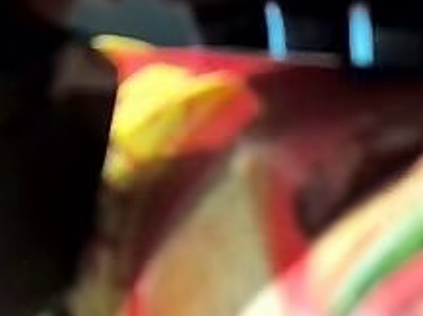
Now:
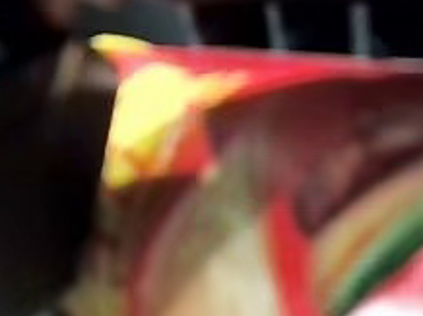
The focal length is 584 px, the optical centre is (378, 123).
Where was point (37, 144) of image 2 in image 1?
on the gripper
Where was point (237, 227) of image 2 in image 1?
moved
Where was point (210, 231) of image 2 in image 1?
moved
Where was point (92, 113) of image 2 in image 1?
on the gripper
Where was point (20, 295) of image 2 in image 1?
on the gripper
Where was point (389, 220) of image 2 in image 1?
moved
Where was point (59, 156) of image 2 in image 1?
on the gripper
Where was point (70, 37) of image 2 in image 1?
on the gripper
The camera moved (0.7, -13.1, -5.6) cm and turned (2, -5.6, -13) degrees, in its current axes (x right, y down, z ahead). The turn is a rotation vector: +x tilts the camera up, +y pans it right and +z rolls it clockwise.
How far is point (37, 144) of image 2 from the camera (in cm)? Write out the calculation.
Same point in image 1: it moves with the camera, so can't triangulate
Depth by eye ≈ 9.1 cm
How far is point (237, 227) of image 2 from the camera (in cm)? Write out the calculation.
Same point in image 1: it moved, so can't triangulate
Depth by eye ≈ 8.1 cm
